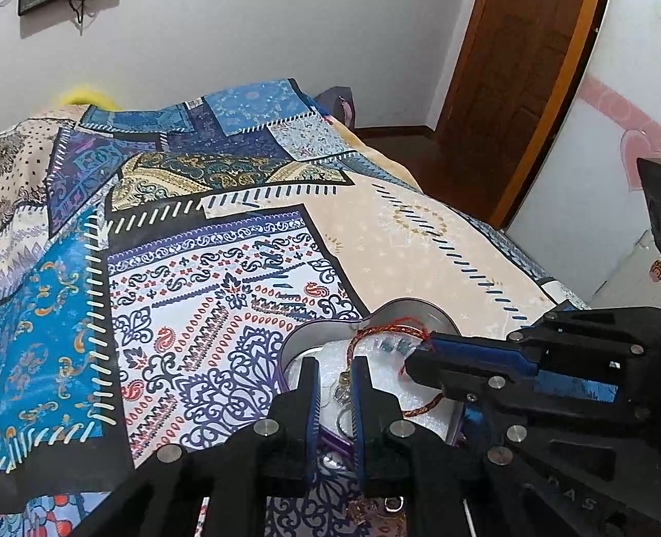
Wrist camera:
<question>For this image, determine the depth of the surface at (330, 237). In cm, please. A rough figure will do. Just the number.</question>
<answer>26</answer>
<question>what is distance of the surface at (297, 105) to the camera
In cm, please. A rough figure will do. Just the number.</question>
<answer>62</answer>
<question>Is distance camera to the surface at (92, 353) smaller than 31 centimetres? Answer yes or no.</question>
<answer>yes</answer>
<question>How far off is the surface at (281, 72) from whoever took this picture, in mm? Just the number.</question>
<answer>1274</answer>
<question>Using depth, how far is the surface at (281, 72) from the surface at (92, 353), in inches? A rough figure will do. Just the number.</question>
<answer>58</answer>
